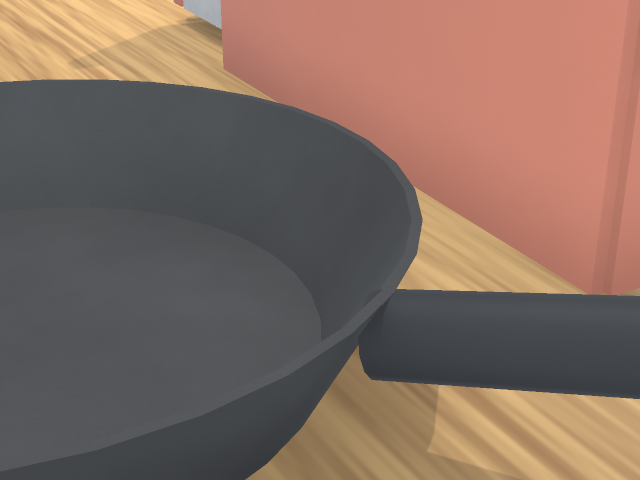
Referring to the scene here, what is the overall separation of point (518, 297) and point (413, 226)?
52 mm

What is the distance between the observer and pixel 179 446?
0.199 meters

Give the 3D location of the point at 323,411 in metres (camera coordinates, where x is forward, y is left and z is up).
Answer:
(0.271, -0.001, -0.045)

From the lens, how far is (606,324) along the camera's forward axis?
0.210m

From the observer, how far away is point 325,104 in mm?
463

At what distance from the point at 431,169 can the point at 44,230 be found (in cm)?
14.6

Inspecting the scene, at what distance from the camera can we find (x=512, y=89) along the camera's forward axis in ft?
1.121

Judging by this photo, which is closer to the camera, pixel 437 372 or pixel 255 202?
pixel 437 372

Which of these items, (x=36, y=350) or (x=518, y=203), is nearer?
(x=36, y=350)

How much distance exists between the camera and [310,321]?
1.004 ft

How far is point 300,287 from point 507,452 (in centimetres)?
9.5

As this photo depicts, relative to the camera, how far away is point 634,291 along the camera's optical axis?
1.086ft

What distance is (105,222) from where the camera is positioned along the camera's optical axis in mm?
370

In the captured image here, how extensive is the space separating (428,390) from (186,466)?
91 millimetres

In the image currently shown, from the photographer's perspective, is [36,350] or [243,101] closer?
[36,350]

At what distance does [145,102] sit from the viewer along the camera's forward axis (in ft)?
1.255

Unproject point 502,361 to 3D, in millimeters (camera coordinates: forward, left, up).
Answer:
(219, -39, -26)

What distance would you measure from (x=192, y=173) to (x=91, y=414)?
0.131 meters

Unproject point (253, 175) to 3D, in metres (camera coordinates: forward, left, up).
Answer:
(0.360, 0.023, 0.023)

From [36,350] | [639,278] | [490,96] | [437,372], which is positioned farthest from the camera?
[490,96]

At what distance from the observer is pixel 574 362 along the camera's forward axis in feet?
0.696

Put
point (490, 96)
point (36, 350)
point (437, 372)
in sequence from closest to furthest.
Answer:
point (437, 372) → point (36, 350) → point (490, 96)
